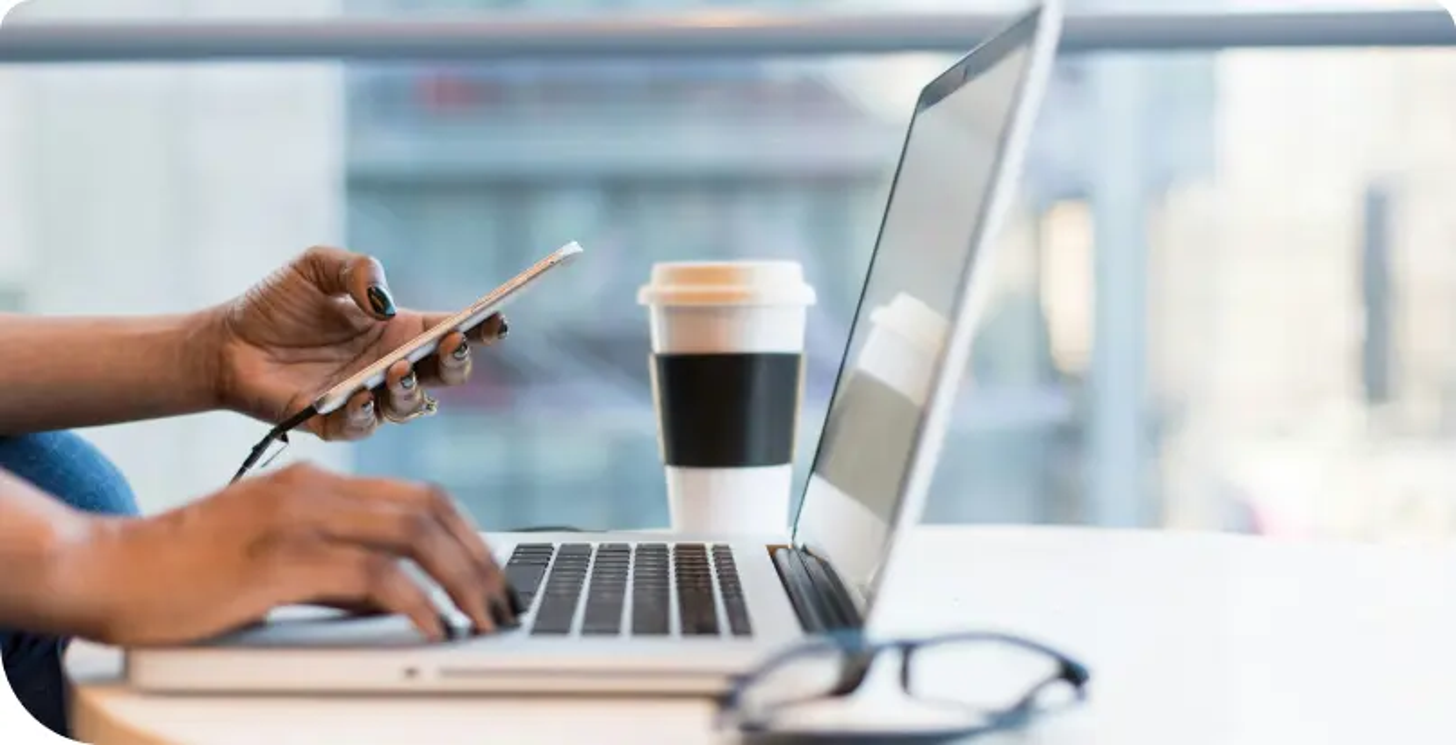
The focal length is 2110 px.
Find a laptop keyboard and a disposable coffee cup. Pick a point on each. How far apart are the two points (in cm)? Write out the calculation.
Laptop keyboard: at (630, 588), depth ≈ 80.5 cm
Disposable coffee cup: at (728, 388), depth ≈ 107.5 cm
Gap across the image ≈ 8.3 cm
Depth gap = 107.5 - 80.5 = 27.0 cm
Total distance = √(gap across the image² + depth gap²) = √(8.3² + 27.0²) = 28.2 cm
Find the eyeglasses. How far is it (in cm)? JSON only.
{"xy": [928, 677], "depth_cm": 73.4}
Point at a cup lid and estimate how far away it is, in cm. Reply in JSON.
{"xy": [726, 284], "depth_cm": 107.3}
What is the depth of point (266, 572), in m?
0.712
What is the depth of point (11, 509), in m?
0.733
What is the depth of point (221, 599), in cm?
71.2
